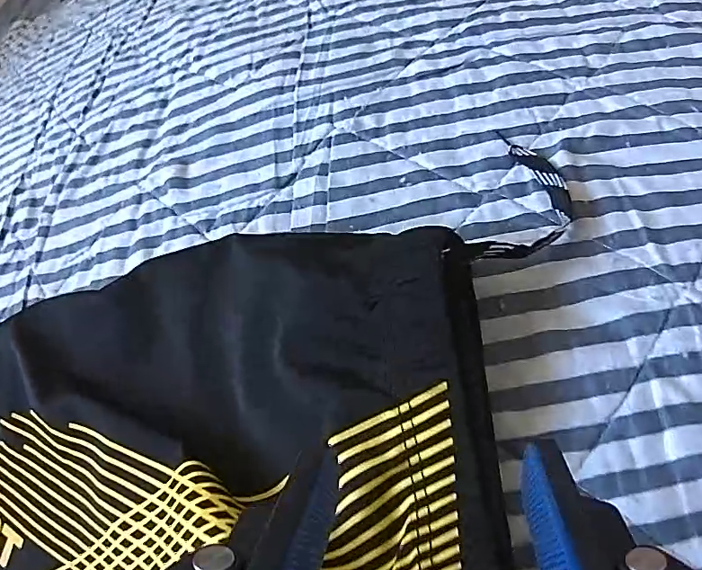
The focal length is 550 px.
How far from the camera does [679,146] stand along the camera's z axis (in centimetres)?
24.8

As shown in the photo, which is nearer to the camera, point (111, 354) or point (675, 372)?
point (675, 372)

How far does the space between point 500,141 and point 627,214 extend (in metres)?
0.082

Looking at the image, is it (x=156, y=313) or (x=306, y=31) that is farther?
(x=306, y=31)

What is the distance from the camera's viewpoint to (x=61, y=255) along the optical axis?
364mm

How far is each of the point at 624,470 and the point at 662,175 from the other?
15.0 centimetres

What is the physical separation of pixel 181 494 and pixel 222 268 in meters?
0.105

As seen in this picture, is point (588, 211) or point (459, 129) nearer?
point (588, 211)

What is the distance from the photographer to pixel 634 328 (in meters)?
0.208

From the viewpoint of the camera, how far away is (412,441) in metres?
0.188

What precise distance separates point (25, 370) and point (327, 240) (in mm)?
187

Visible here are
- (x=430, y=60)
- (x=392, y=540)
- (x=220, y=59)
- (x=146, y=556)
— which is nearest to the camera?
(x=392, y=540)

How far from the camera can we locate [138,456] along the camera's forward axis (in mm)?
231

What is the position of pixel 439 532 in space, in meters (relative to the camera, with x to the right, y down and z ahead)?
(0.027, 0.080, 0.167)

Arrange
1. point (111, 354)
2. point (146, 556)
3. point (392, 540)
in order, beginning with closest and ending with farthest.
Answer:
1. point (392, 540)
2. point (146, 556)
3. point (111, 354)

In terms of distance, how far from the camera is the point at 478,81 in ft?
1.036

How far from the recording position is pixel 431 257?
22.6cm

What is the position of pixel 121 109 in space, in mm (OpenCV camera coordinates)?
(-200, -150, 435)

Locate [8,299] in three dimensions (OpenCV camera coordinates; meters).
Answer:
(-0.260, 0.008, 0.364)

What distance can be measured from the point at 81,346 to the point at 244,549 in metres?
0.232

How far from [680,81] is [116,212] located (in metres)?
0.370

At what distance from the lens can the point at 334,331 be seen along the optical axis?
0.741ft

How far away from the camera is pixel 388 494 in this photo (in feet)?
0.590
